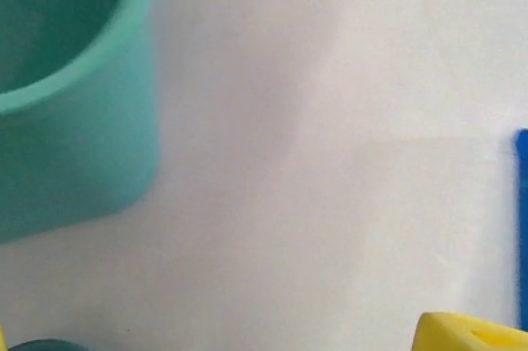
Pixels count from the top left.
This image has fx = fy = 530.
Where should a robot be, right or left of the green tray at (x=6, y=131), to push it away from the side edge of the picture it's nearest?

left

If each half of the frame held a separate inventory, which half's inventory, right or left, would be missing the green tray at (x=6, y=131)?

right

